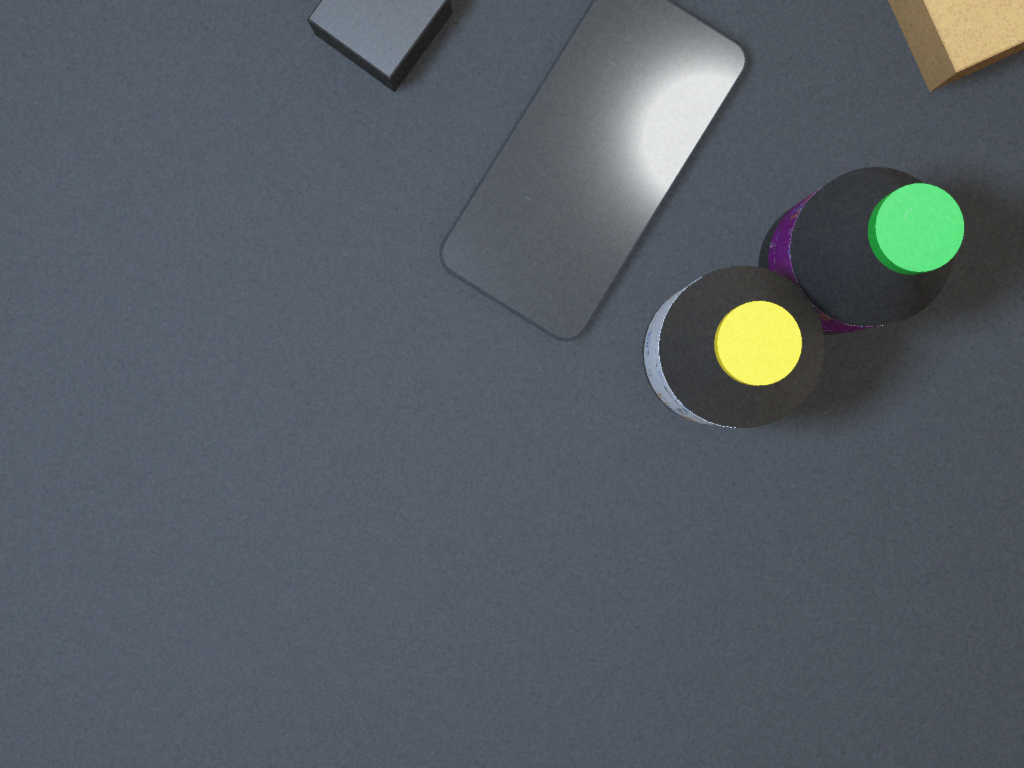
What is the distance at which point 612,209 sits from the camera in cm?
100.2

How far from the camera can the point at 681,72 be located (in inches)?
39.44

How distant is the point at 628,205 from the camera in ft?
3.286

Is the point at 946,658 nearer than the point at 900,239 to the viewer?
No

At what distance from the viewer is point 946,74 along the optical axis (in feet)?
3.172

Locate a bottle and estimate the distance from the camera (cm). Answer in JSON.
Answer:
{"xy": [867, 247], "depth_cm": 80.4}

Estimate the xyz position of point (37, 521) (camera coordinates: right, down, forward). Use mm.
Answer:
(-208, 60, 1009)

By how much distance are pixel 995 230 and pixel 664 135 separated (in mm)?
152

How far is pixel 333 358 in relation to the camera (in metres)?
1.009

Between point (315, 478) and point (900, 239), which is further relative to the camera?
point (315, 478)

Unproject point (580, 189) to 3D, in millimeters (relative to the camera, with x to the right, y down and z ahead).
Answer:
(30, -85, 1002)

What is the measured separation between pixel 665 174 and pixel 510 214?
70 millimetres

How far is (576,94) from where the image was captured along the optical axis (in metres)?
1.002

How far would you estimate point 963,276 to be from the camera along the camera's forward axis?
3.312 feet

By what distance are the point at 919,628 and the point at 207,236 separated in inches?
14.04

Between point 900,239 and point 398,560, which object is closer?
point 900,239

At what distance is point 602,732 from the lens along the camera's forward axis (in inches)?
39.69

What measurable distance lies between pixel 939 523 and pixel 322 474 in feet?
0.891
